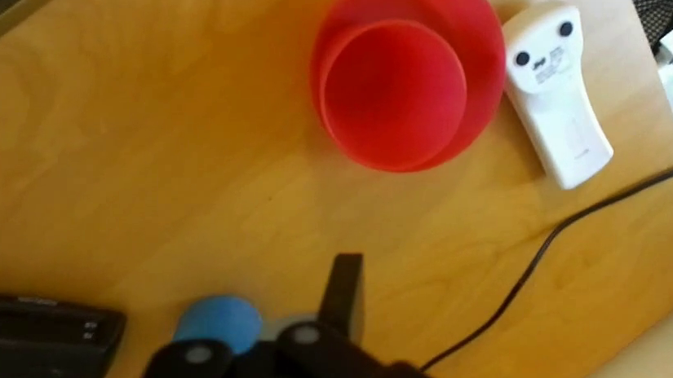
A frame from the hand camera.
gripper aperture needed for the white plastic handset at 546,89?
2.0 in
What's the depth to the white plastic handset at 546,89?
15.2 in
